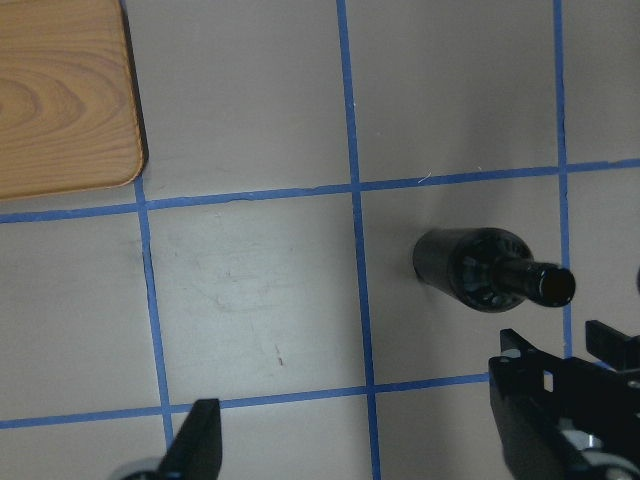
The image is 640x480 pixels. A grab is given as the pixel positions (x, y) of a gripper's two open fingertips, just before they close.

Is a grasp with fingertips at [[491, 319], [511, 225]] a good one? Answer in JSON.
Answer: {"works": false, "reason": "slips"}

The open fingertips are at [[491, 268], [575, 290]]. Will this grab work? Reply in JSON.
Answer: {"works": true}

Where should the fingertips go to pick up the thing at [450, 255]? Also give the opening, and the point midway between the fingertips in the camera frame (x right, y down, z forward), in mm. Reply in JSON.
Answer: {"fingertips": [[532, 312], [550, 250]], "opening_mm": 45, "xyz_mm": [149, 29, 318]}

